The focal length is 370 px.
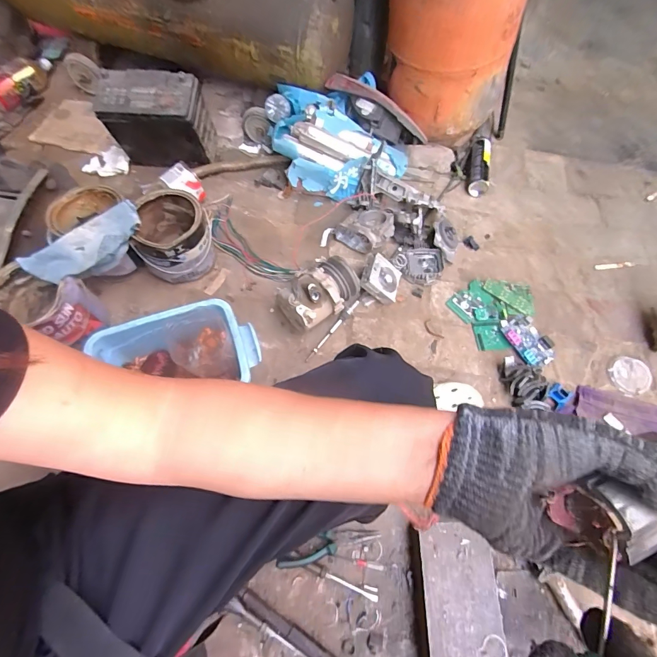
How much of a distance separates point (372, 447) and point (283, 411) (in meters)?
0.067

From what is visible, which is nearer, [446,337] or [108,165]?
[446,337]

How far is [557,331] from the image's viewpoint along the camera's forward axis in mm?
839

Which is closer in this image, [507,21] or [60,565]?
[60,565]

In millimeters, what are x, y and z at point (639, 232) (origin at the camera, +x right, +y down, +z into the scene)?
(797, -247, 963)

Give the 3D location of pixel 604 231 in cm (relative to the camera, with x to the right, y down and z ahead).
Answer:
(71.3, -25.1, 97.0)

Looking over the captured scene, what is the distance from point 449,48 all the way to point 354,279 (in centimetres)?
58.3

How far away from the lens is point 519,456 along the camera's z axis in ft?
0.658

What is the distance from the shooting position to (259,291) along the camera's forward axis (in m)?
0.910

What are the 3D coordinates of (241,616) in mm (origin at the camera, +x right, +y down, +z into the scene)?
(-145, 480, 623)

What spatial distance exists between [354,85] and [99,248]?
0.736 metres

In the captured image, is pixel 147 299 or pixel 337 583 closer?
pixel 337 583

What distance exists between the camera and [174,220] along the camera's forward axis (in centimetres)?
94.2

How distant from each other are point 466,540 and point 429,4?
1071 millimetres

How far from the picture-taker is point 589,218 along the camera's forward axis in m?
0.998

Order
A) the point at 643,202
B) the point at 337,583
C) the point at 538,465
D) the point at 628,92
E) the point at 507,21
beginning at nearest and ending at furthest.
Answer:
the point at 538,465, the point at 337,583, the point at 507,21, the point at 643,202, the point at 628,92

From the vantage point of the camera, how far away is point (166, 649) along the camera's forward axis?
0.321 meters

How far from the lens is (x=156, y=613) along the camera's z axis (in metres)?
0.317

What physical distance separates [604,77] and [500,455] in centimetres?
144.2

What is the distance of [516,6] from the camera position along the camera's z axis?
0.775 metres

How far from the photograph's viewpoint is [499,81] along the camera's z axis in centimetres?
93.0

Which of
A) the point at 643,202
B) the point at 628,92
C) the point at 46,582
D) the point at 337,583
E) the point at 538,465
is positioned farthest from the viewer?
the point at 628,92

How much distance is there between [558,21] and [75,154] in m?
1.537
